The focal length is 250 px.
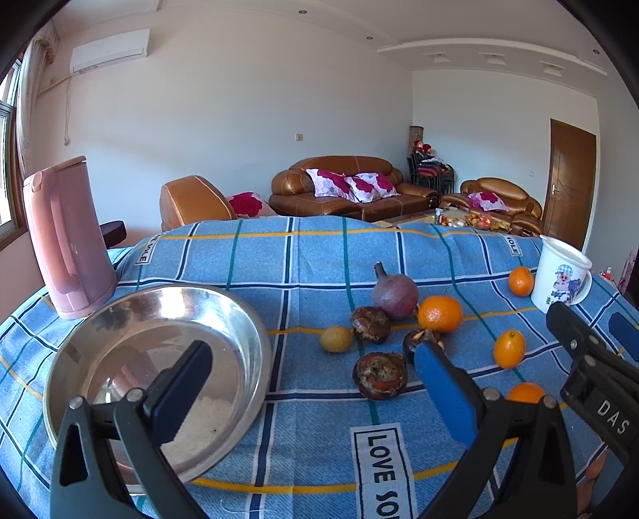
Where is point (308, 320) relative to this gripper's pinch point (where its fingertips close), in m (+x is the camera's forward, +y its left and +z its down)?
(0.129, 0.004, 0.016)

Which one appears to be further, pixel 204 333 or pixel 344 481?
pixel 204 333

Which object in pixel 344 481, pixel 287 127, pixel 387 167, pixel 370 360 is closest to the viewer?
pixel 344 481

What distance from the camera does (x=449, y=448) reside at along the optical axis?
0.119 meters

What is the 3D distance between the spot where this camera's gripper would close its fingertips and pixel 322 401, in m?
0.076

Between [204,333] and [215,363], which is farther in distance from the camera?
[204,333]

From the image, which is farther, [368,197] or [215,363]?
[368,197]

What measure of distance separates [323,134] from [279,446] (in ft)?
10.509

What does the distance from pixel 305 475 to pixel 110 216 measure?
8.216 feet

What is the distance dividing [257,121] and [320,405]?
107.31 inches

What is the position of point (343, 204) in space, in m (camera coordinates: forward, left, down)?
(2.082, -0.273, -0.603)

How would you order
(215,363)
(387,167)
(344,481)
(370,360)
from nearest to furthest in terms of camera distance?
(344,481), (370,360), (215,363), (387,167)

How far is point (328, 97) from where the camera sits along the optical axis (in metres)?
2.561

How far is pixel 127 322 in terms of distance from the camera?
8.78 inches

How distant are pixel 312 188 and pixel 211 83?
157.1 cm

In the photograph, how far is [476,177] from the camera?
123.45 inches

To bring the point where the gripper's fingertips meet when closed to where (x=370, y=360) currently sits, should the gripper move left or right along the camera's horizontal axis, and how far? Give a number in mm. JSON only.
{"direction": "right", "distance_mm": 46}

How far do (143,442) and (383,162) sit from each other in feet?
12.274

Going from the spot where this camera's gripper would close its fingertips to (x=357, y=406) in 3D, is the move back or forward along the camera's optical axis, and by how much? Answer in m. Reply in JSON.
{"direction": "forward", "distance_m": 0.034}

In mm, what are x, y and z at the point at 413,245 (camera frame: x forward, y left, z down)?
(324, -142, -39)

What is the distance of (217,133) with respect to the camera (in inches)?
78.98

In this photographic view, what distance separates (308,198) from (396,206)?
100.4 cm

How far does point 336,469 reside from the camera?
0.117m

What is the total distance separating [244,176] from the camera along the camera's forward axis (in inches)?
93.17

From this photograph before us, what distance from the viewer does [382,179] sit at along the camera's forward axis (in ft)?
9.236

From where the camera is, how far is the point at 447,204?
9.529 feet

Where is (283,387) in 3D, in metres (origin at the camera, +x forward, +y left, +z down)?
(0.182, 0.024, 0.093)
